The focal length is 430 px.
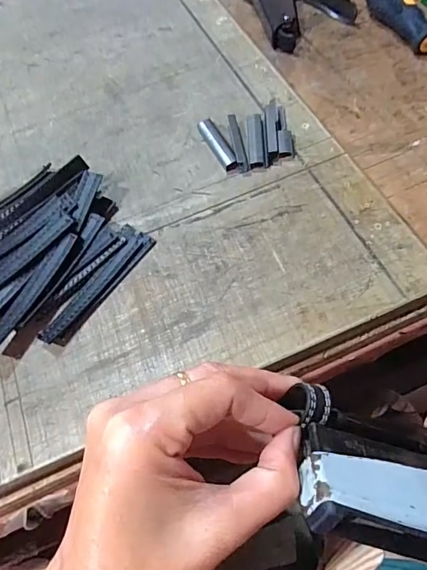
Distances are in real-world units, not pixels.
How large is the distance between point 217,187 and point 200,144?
49 millimetres

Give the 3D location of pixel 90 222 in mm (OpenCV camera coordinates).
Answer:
(-86, -44, 303)

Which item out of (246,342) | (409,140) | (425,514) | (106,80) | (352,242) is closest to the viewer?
(425,514)

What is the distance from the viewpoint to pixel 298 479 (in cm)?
18.3

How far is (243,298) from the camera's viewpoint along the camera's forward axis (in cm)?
28.1

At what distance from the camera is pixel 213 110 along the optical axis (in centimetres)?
37.2

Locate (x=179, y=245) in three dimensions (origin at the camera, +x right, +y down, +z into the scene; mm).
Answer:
(-24, -28, 305)

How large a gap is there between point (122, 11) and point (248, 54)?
158 mm

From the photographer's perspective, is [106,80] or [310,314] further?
[106,80]

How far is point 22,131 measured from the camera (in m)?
0.380

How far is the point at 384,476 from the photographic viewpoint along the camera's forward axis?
0.180 metres

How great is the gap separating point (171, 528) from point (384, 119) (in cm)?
36.6

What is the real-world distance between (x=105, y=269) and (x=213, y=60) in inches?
9.41

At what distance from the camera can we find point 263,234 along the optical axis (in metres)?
0.304

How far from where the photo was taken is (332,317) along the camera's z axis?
0.884 ft

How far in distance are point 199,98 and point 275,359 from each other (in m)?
0.247

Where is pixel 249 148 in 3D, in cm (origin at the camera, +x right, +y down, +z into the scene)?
(2.8, -10.6, 33.6)

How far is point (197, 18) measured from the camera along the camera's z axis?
1.439 feet

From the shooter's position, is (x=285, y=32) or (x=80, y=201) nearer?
(x=80, y=201)

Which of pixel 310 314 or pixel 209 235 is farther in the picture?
pixel 209 235

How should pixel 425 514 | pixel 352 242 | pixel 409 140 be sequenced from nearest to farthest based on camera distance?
pixel 425 514, pixel 352 242, pixel 409 140

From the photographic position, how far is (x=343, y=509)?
0.166 meters

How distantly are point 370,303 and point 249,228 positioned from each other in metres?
0.097
